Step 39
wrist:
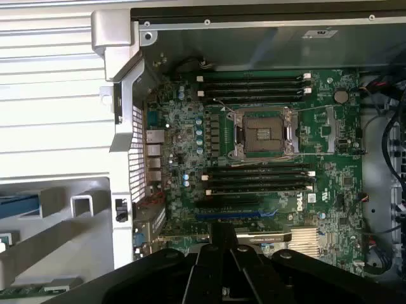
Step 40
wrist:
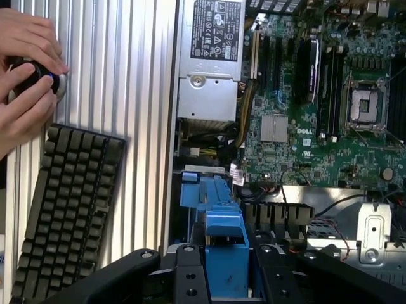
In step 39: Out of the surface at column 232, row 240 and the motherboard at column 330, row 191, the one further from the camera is the motherboard at column 330, row 191.
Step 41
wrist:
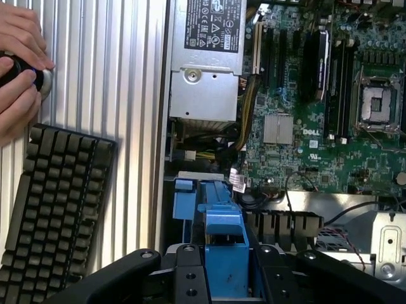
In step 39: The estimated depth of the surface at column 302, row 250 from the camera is 0.355 metres.
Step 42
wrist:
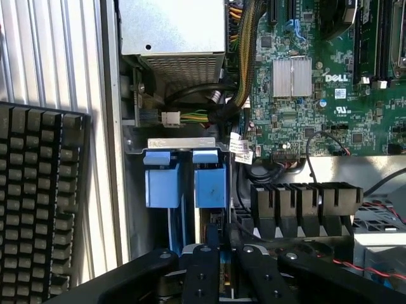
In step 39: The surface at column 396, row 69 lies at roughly 0.356 metres from the camera.
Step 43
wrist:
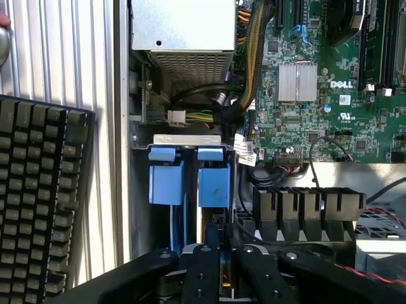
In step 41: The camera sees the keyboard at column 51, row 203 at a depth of 0.370 metres.
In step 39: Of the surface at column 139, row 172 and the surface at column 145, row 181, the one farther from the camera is the surface at column 145, row 181.
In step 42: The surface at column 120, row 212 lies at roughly 0.156 metres from the camera.
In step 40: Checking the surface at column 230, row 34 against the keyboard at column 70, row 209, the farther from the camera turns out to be the keyboard at column 70, row 209.
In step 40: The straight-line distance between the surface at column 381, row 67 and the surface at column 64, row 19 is 0.549 metres.
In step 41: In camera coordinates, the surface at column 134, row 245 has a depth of 0.407 metres.
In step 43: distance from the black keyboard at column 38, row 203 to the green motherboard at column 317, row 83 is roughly 0.368 metres
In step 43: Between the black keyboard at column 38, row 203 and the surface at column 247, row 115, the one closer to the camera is the surface at column 247, row 115.
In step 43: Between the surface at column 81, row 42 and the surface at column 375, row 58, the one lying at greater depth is the surface at column 81, row 42.
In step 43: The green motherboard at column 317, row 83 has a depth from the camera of 0.294 metres.
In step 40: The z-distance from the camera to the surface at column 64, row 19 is 0.428 metres.
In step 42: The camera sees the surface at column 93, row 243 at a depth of 0.347 metres.
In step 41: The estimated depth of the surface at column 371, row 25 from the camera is 0.386 metres.
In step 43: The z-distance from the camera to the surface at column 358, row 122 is 0.297 metres.
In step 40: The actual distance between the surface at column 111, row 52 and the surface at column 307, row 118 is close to 0.355 metres.
